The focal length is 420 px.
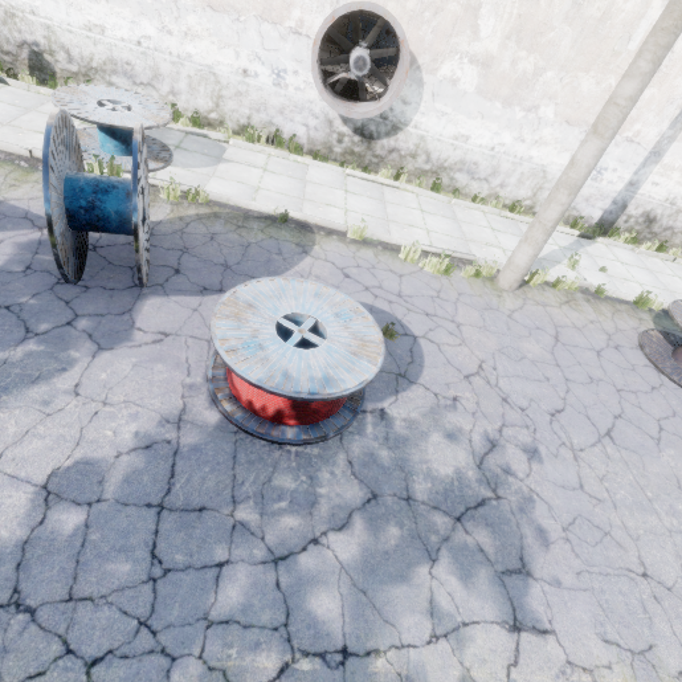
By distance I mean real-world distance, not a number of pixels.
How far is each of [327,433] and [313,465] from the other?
45 centimetres

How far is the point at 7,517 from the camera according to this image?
371 centimetres

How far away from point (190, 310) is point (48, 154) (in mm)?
2381

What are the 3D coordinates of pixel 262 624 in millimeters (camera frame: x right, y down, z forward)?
(-663, 2423, 3594)

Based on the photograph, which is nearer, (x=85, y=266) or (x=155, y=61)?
(x=85, y=266)

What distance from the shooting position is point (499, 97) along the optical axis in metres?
10.6

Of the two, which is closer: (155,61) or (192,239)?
(192,239)

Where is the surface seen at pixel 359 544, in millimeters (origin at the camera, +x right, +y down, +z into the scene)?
(194, 2084, 4286)

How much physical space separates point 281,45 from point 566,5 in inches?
252

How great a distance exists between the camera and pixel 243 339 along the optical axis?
4.74m

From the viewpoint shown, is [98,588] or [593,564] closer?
[98,588]

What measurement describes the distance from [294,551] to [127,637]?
1471 mm

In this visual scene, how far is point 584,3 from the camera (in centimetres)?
935

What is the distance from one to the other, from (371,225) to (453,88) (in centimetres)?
431

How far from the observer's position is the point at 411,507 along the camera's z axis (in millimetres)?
4728

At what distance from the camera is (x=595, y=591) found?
14.9 ft

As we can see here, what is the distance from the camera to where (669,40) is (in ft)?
19.9

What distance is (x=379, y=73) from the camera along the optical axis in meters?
10.5

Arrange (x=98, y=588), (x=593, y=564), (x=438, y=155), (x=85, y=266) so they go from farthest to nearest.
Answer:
(x=438, y=155), (x=85, y=266), (x=593, y=564), (x=98, y=588)

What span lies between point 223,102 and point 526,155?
26.6 feet

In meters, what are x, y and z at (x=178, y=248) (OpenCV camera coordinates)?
(-2.70, -1.53, 7.11)

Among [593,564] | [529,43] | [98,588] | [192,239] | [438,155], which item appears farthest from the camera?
[438,155]

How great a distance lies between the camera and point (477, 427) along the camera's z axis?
588 cm
